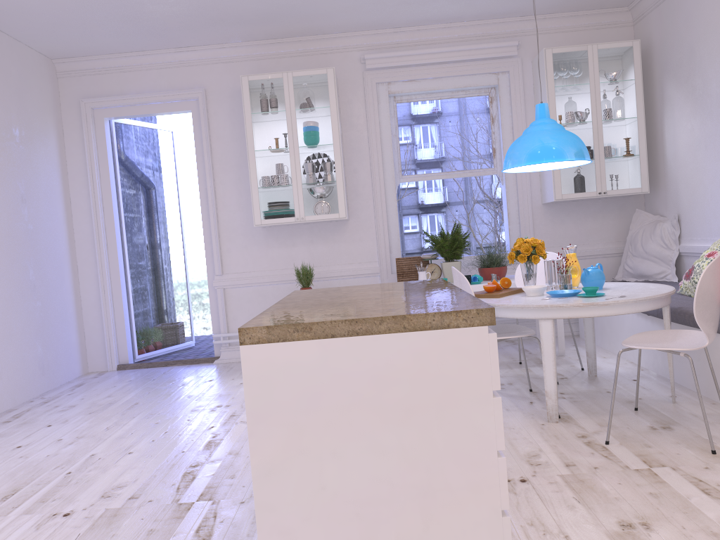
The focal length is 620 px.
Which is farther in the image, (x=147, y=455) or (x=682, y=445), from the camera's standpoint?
(x=147, y=455)

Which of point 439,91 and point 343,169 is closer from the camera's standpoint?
point 343,169

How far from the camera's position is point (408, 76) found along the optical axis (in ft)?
18.9

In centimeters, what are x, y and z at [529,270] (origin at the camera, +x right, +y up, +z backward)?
(107, 0, -391)

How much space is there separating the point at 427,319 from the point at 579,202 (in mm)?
4654

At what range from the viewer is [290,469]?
1.60 meters

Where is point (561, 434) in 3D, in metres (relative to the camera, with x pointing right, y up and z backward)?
(0.99, -0.81, -3.08)

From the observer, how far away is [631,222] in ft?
19.0

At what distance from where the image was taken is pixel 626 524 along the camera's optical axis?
2.12 metres

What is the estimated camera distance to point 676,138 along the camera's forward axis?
5.10 metres

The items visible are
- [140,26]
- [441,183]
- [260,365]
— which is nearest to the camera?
[260,365]

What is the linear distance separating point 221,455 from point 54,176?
11.9 ft

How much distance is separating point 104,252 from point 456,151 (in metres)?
3.46

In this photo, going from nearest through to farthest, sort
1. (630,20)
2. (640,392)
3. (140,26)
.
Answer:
(640,392)
(140,26)
(630,20)

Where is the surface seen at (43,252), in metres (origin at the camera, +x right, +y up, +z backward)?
(-2.70, 0.15, -5.31)

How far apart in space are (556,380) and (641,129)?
122 inches

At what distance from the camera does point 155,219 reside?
6.52m

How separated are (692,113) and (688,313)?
204 centimetres

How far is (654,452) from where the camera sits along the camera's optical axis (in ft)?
9.02

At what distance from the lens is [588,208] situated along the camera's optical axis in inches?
228

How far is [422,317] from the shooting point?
5.18 ft

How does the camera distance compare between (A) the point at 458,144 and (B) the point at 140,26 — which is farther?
(A) the point at 458,144

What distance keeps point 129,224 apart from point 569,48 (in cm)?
442
